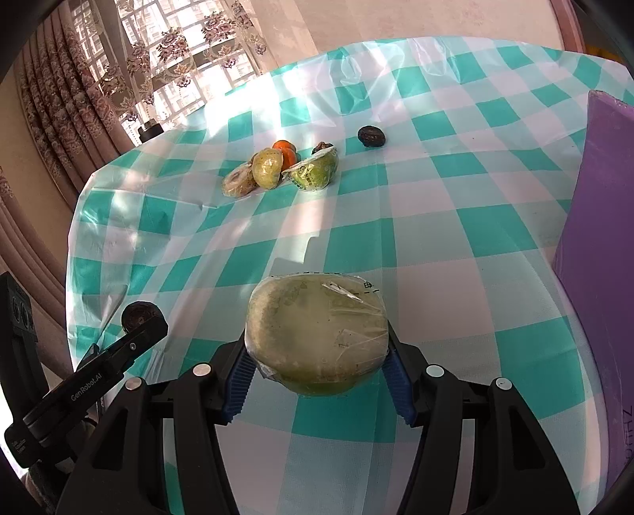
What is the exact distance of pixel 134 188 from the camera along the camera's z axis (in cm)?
28.9

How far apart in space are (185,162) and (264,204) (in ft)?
0.678

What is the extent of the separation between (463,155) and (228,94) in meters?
0.441

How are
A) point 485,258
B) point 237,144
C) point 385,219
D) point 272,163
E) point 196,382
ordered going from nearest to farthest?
point 196,382, point 485,258, point 385,219, point 272,163, point 237,144

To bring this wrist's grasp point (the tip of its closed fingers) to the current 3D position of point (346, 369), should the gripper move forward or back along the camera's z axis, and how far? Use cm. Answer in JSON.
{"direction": "back", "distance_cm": 4.4}

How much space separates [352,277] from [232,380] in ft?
0.226

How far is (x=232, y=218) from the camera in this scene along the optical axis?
12.41 inches

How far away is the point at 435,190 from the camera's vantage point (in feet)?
0.670

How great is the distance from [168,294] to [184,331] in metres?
0.081

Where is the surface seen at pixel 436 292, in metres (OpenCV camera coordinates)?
(0.073, 0.019, 0.138)

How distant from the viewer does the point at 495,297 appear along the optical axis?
118 millimetres

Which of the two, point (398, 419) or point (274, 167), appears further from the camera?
point (274, 167)

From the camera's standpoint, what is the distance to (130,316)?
0.505 ft

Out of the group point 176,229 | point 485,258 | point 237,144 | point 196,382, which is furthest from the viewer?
point 237,144

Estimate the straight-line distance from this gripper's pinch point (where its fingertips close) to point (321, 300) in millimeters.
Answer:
33

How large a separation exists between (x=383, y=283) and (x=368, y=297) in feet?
0.188

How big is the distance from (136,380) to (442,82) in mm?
488

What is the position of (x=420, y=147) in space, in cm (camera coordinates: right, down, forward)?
(13.3, -15.0, 27.4)

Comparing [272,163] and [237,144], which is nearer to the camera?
[272,163]

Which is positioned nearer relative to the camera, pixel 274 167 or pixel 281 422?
pixel 281 422

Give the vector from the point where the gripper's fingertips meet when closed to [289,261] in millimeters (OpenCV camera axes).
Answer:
(-26, -38, 80)

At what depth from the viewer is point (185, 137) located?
40.2 centimetres

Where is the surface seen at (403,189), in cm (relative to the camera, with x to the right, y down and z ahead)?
(8.4, -7.2, 22.2)

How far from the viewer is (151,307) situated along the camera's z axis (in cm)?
16.6

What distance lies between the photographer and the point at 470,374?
0.098 m

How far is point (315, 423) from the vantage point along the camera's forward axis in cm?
11.0

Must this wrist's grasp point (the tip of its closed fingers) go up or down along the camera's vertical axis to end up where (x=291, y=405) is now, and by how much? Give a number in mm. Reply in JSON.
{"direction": "down", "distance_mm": 45}
